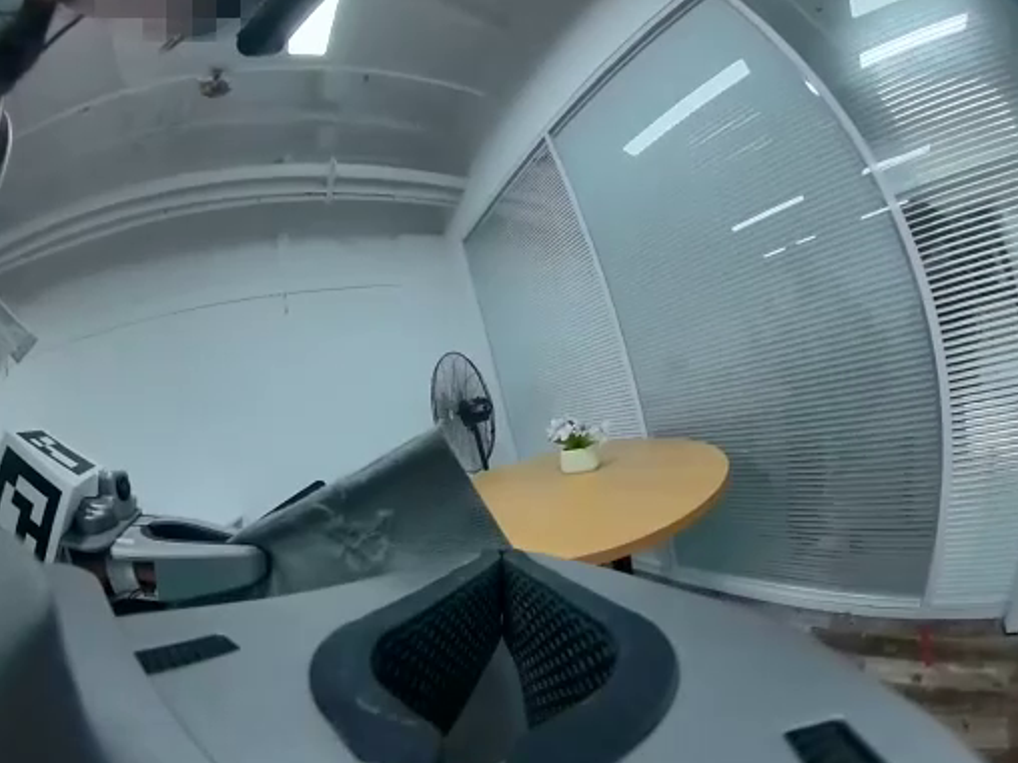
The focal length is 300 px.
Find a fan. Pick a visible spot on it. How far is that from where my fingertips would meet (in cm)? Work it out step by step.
Where the fingertips would meet: at (484, 544), depth ≈ 10.7 cm
Fan: at (459, 391), depth ≈ 190.8 cm
Forward = object depth − fingertip depth = 190.8 − 10.7 = 180.1 cm
Right of the fingertips ≈ -27.1 cm
Down from the fingertips ≈ -12.9 cm
Total distance = √(forward² + right² + down²) = √(180.1² + (-27.1)² + (-12.9)²) = 182.6 cm
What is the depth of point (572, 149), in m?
1.217
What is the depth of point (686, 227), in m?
0.920
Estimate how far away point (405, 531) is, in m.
0.189
